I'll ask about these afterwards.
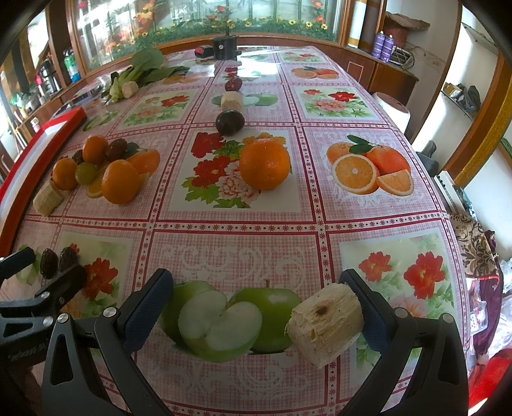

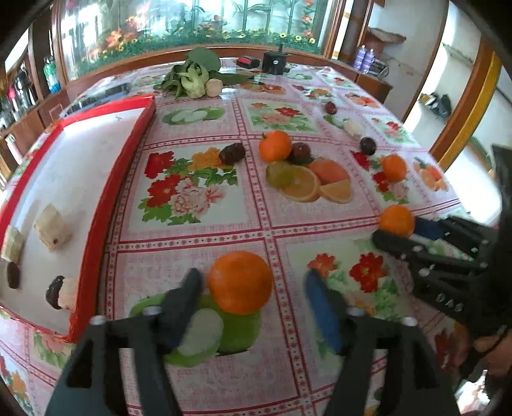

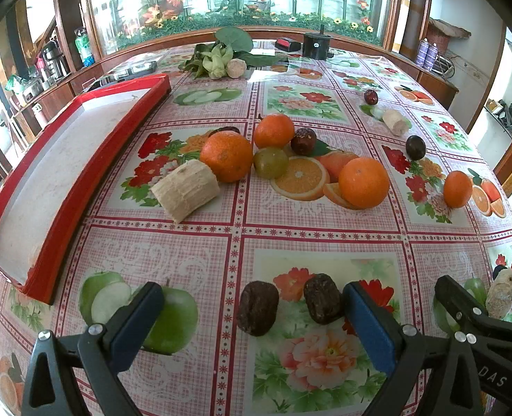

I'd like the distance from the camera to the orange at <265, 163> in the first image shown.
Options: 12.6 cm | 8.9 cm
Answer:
12.6 cm
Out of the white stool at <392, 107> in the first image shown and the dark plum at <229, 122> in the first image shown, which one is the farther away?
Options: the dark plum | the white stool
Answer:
the white stool
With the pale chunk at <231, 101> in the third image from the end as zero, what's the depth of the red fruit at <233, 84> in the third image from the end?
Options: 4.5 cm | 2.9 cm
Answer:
4.5 cm
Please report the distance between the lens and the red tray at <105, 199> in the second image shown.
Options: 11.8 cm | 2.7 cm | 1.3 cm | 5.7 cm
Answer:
11.8 cm
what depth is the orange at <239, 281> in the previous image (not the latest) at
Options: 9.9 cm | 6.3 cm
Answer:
9.9 cm
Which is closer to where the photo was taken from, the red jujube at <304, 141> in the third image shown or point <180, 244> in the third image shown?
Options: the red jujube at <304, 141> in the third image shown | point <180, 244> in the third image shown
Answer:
point <180, 244> in the third image shown
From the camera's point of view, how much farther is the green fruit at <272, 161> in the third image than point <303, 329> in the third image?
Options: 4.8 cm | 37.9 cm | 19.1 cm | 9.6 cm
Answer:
4.8 cm
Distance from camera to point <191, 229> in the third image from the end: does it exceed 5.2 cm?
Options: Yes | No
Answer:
Yes
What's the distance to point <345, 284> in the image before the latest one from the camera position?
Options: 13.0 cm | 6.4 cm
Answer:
13.0 cm
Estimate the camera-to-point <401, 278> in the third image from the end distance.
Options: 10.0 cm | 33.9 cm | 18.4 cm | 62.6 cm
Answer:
10.0 cm
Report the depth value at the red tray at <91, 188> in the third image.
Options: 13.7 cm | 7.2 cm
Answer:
13.7 cm
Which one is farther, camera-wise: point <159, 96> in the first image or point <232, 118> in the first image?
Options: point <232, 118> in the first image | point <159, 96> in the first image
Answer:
point <159, 96> in the first image
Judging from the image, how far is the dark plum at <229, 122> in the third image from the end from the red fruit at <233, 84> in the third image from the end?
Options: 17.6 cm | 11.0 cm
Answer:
11.0 cm
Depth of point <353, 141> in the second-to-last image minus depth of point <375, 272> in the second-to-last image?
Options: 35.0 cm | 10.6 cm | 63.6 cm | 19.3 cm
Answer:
10.6 cm
